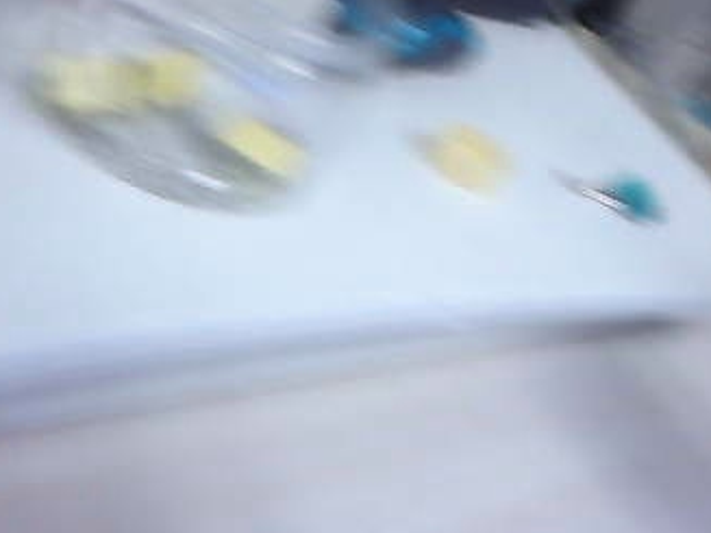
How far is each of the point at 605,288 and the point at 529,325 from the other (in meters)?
0.039

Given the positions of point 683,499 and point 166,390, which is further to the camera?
point 683,499

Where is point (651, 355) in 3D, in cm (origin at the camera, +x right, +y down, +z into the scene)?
(15.6, 4.7, 51.0)

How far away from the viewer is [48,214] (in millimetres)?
270

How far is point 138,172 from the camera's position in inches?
11.88

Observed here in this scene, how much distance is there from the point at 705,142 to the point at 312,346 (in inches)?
20.52

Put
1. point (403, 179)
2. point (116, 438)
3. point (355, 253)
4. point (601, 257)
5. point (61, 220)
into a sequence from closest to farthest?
point (61, 220) < point (116, 438) < point (355, 253) < point (403, 179) < point (601, 257)

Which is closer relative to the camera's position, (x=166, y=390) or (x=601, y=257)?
(x=166, y=390)

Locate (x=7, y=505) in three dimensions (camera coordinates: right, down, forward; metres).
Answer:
(-0.091, 0.063, 0.272)

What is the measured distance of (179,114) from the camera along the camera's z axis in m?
0.330

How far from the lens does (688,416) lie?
484 millimetres

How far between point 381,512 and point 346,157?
0.130 metres

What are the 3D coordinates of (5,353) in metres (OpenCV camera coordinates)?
(-0.079, 0.020, 0.233)

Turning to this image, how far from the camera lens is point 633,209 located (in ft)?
1.533

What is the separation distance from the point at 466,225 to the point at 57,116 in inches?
6.15

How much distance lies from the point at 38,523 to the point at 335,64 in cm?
15.0

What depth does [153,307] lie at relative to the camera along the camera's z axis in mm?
265

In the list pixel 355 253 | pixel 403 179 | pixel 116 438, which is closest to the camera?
pixel 116 438

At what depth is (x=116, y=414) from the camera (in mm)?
311

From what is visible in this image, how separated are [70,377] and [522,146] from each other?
27.1 cm

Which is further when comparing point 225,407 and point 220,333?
point 225,407

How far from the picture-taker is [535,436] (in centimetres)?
41.0

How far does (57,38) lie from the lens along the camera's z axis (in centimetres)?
33.1
